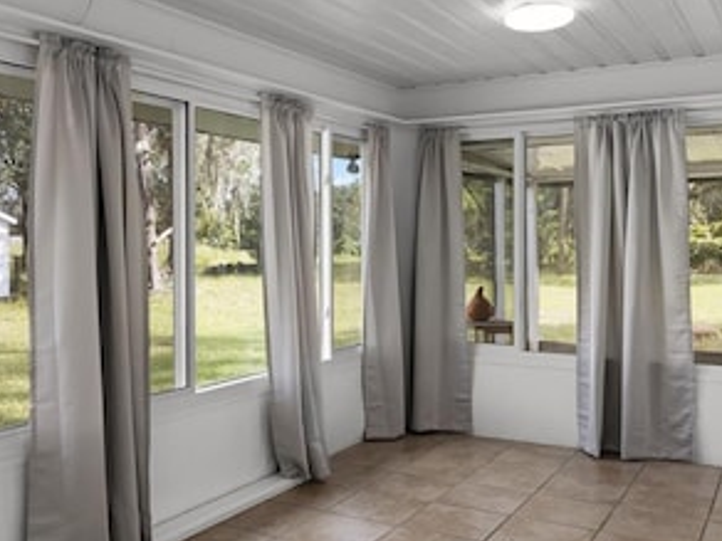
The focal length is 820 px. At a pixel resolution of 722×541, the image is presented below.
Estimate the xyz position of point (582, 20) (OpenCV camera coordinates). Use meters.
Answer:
(1.13, -1.29, 4.32)

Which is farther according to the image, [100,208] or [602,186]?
[602,186]

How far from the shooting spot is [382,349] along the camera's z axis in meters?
5.74

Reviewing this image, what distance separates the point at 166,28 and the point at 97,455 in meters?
1.99

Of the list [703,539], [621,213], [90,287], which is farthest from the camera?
[621,213]

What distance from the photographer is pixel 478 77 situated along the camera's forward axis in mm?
5819

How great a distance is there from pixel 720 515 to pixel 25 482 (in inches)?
134

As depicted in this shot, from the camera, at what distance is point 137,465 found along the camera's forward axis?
3523mm

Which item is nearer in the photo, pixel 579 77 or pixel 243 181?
pixel 243 181

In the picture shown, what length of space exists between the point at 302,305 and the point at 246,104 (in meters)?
1.19

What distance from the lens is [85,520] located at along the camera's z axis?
3.28 m

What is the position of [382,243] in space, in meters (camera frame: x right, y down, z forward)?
(0.13, -0.19, 5.69)

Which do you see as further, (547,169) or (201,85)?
(547,169)

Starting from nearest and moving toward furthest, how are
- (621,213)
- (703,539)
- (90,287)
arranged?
(90,287), (703,539), (621,213)

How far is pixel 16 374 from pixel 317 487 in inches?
80.9

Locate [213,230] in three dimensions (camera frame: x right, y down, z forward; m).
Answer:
(-0.82, -0.22, 4.48)

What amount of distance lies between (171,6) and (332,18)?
2.67 ft

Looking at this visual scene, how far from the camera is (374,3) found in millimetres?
3881

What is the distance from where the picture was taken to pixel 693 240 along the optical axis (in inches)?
213

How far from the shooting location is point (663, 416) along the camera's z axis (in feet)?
17.6

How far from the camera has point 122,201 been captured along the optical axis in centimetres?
343

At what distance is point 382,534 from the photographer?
4.02 metres

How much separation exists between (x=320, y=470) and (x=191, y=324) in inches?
49.0
